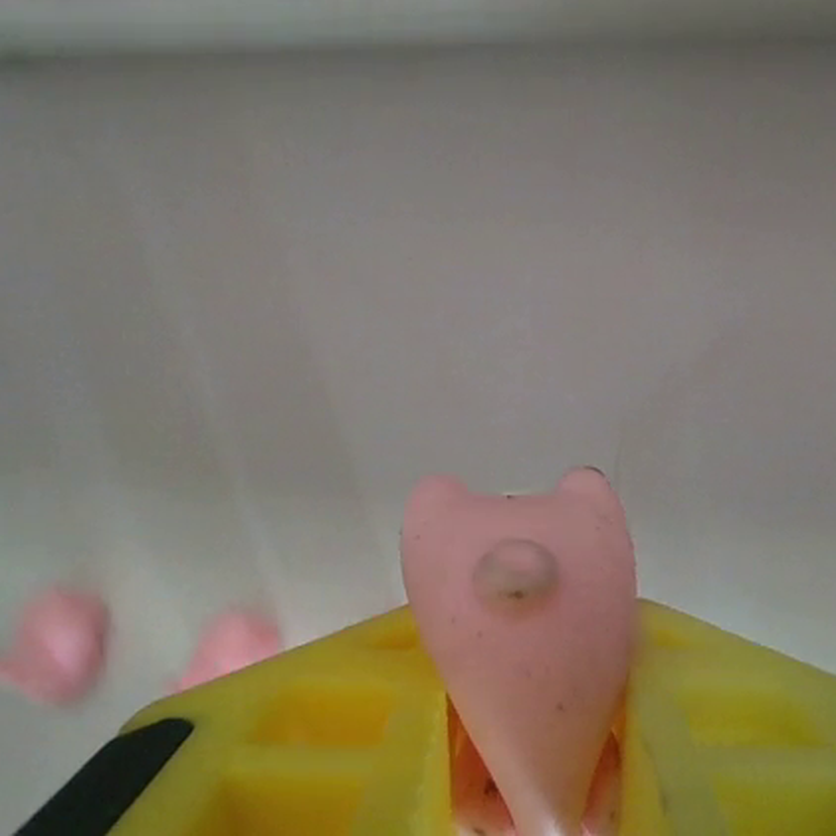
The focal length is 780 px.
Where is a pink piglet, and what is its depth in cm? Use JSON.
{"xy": [520, 619], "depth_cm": 7.2}
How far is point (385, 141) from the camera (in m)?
0.30
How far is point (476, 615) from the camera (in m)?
0.07
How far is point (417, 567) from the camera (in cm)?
7.7
